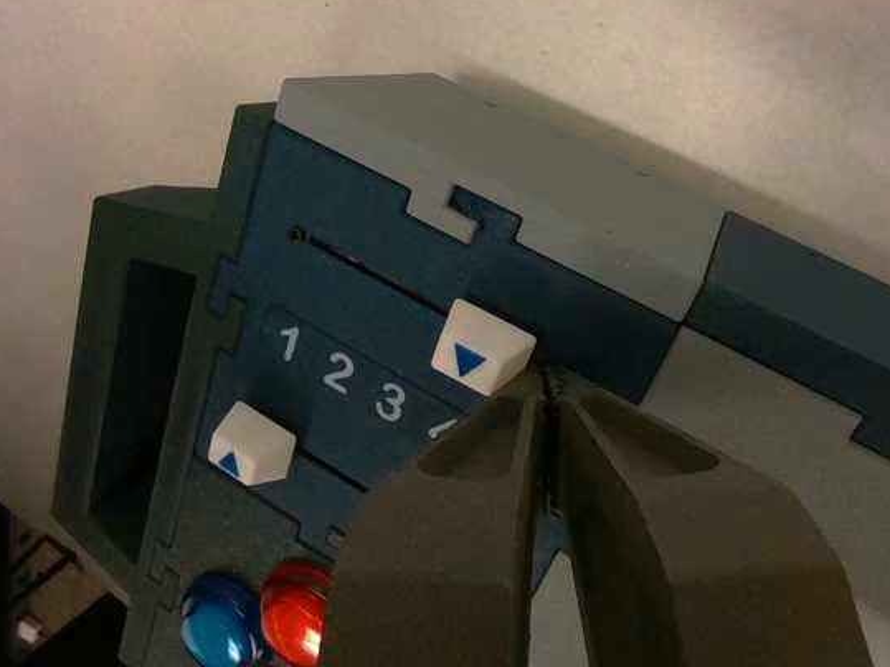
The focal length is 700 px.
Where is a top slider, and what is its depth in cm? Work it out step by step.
Position in the image: (482, 347)
Opposite edges: (464, 386), (498, 318)
Size in the image = sqrt((498 - 464)^2 + (386 - 318)^2) = 76 px
Actual size ≈ 1.6 cm
Distance from the camera = focal length * actual size / size in the image = 700 * 1.6 / 76 = 14.7 cm
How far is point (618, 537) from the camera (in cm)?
9.0
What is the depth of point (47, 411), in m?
0.354
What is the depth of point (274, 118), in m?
0.158
